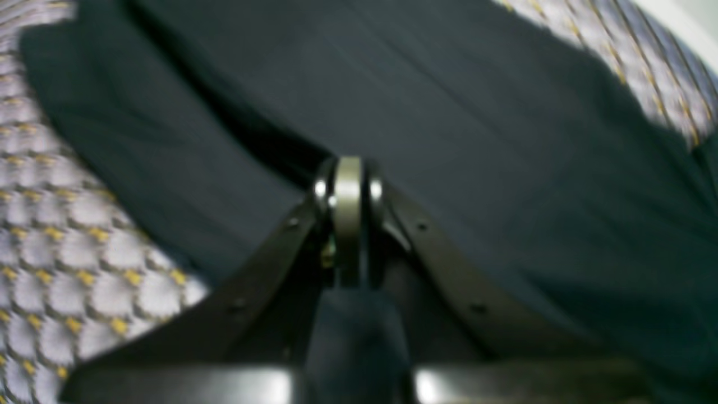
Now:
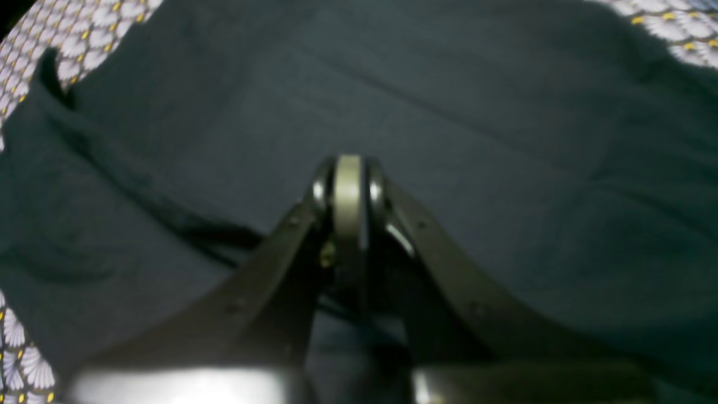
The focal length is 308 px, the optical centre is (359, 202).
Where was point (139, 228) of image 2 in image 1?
[212, 124]
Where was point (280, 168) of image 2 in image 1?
[335, 111]
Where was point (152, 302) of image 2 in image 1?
[217, 181]
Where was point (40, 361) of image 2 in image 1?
[108, 203]
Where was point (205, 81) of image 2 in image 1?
[284, 22]
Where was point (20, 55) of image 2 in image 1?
out of view
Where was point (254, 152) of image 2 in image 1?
[316, 93]
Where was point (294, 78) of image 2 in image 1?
[360, 45]
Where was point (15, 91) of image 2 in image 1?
out of view
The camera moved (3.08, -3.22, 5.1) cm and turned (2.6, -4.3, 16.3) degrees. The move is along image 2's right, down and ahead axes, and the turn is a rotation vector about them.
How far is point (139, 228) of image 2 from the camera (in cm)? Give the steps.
Match in image 1: (212, 124)
Lens distortion: small
Corrected for the turn = (212, 124) rotated by (-2.6, 4.3, -16.3) degrees = (227, 180)
Shift in x = 227 − 139 = 88 px
Pixels from centre = 227 − 359 = -132 px
Depth = (focal length × move right − pixels from centre × move ahead) ÷ shift = (308 × 3.08 − (-132) × 5.1) ÷ 88 = (948.64 − (-673.2)) ÷ 88 = 1621.84 ÷ 88 = 18.4 cm
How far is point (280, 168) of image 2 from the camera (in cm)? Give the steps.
Match in image 1: (335, 111)
Lens distortion: small
Corrected for the turn = (335, 111) rotated by (-2.6, 4.3, -16.3) degrees = (336, 133)
Shift in x = 336 − 280 = 56 px
Pixels from centre = 336 − 359 = -23 px
Depth = (focal length × move right − pixels from centre × move ahead) ÷ shift = (308 × 3.08 − (-23) × 5.1) ÷ 56 = (948.64 − (-117.3)) ÷ 56 = 1065.94 ÷ 56 = 19.0 cm
